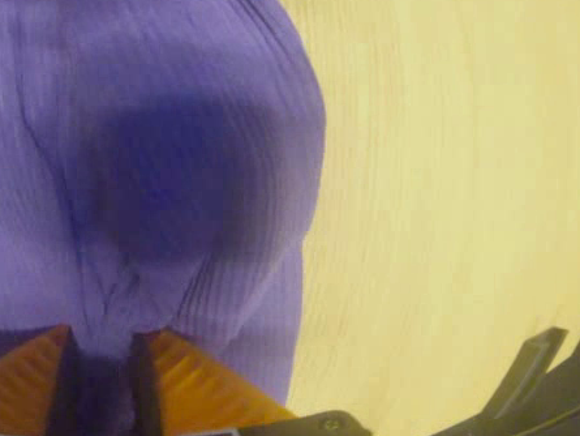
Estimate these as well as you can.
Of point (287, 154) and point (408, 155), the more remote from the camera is point (408, 155).
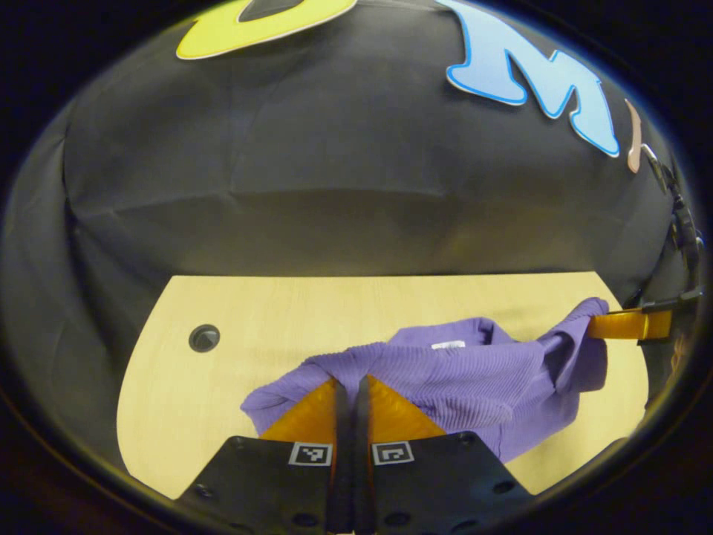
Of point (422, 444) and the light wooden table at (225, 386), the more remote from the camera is the light wooden table at (225, 386).
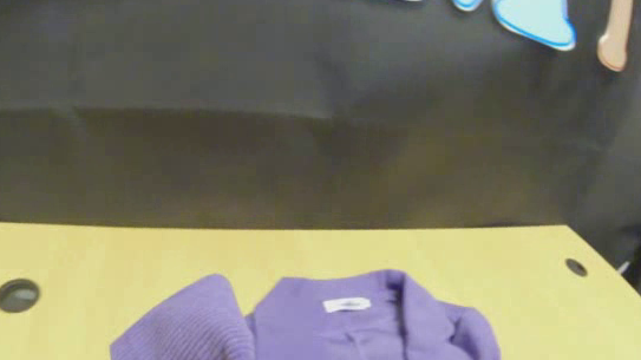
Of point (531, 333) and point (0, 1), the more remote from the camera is point (531, 333).
